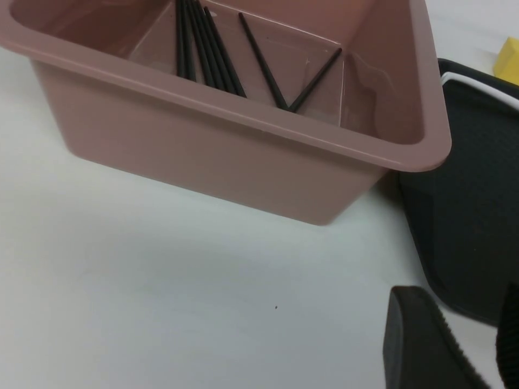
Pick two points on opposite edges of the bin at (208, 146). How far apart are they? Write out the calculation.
True size ≈ 18.7 cm
Opposite edges: (52, 112), (446, 112)
Size in the image = 446 - 52 = 394 px
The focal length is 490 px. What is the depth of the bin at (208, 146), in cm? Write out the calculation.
Depth = focal length * true size / size in the image = 490 * 18.7 / 394 = 23.3 cm
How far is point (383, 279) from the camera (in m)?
0.26
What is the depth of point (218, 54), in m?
0.36
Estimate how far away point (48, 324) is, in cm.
19.5
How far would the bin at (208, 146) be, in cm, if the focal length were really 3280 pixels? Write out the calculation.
Depth = focal length * true size / size in the image = 3280 * 18.7 / 394 = 155.7 cm
